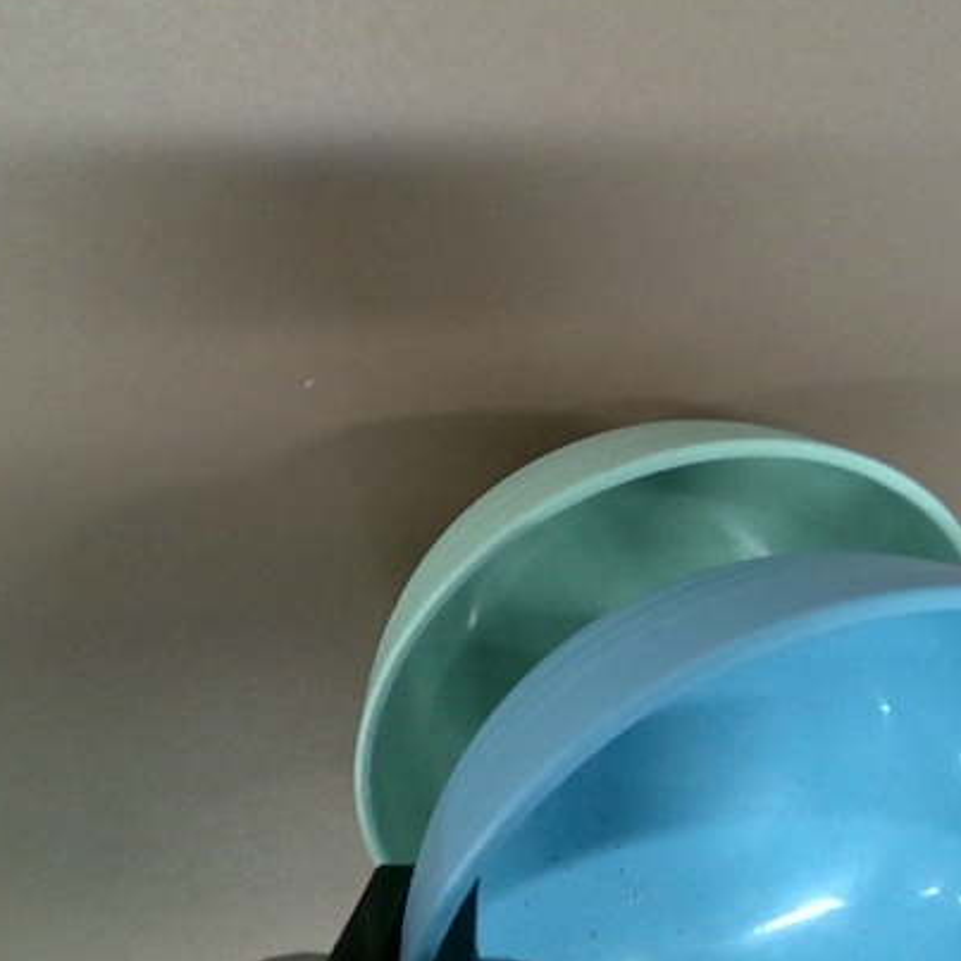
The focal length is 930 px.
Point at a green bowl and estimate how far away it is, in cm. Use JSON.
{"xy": [504, 621], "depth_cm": 22.6}
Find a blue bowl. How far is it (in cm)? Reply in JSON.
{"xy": [850, 826], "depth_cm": 17.8}
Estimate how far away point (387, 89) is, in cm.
17.5
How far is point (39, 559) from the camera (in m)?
0.207
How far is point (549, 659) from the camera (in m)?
0.145
